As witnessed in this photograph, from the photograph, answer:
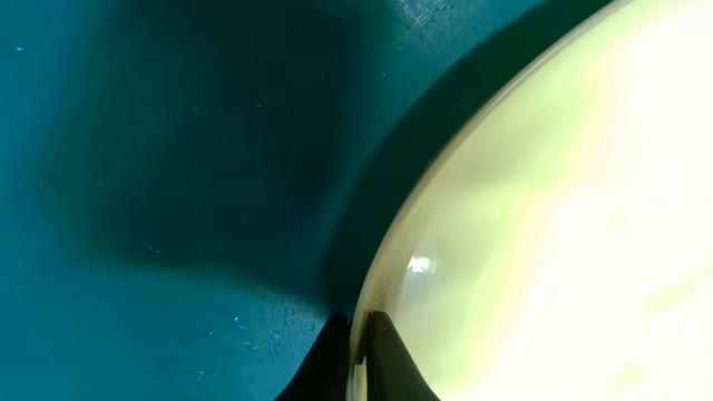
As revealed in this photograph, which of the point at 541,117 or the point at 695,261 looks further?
the point at 695,261

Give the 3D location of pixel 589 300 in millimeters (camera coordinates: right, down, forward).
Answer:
(67, 28, 104)

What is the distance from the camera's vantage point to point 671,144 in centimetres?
8.6

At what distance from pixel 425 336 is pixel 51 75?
4.22 inches

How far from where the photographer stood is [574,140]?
83 millimetres

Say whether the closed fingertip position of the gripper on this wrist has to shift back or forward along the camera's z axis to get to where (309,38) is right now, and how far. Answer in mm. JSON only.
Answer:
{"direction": "back", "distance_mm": 24}

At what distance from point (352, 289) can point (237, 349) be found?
39 mm

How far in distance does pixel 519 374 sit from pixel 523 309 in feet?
0.089

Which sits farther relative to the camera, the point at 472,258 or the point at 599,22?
the point at 472,258

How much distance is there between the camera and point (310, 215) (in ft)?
0.288

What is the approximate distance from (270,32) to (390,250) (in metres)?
0.055

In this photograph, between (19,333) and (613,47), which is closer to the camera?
(613,47)

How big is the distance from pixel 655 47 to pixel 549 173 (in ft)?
0.108

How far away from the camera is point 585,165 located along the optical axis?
0.086 meters

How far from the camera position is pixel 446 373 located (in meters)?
0.110

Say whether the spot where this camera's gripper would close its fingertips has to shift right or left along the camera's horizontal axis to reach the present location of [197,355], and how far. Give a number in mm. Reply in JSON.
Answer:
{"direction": "left", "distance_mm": 45}

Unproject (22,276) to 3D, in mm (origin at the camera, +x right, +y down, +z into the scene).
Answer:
(-83, 19, 88)

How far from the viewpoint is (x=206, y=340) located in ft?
0.332

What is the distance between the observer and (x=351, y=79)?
7.5cm

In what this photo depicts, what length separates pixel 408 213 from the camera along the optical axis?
87 millimetres

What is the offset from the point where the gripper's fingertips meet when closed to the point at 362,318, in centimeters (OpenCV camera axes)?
(0.2, -0.4, -0.2)

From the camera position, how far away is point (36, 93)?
7.2cm

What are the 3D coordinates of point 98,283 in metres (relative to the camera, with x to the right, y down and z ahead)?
(-0.066, 0.021, 0.091)

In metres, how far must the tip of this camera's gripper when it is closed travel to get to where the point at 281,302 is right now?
0.021

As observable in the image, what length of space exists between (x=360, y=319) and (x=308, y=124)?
51mm
